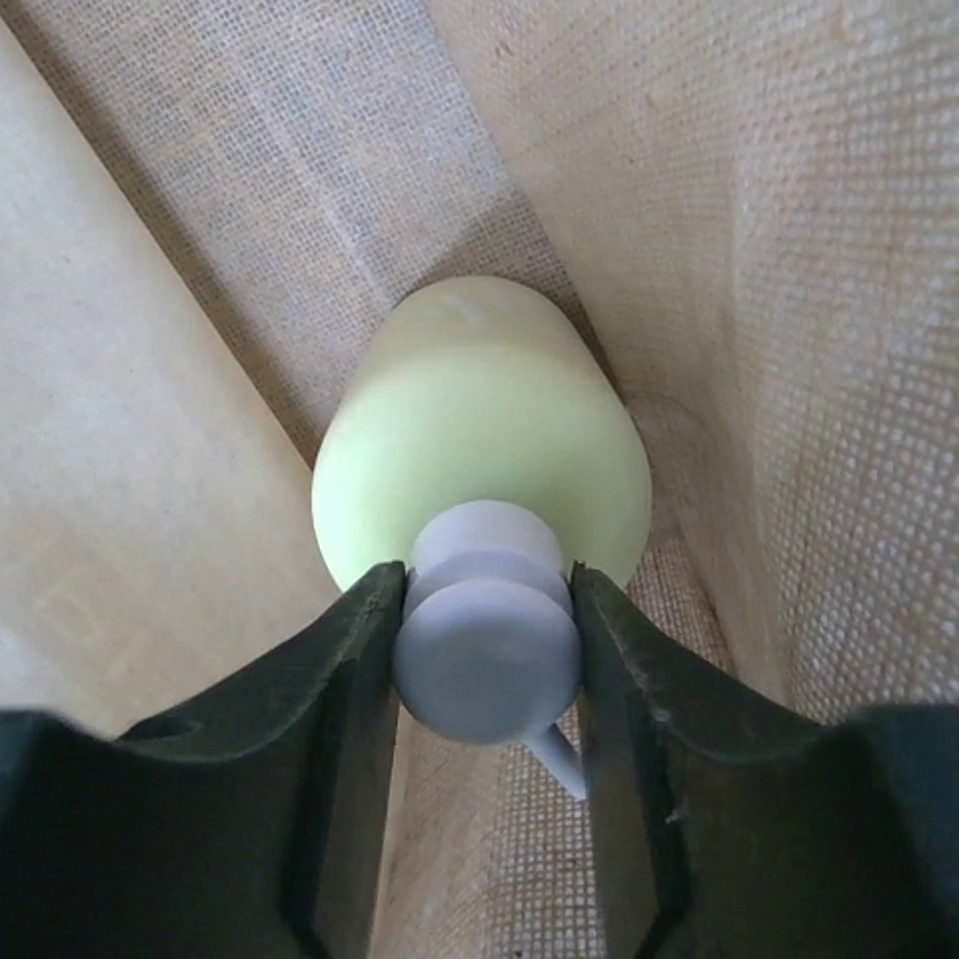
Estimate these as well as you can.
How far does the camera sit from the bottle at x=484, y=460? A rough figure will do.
Roughly 153mm.

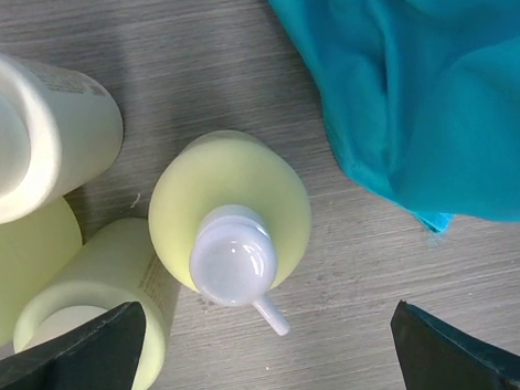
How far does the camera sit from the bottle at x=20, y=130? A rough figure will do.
Roughly 161mm.

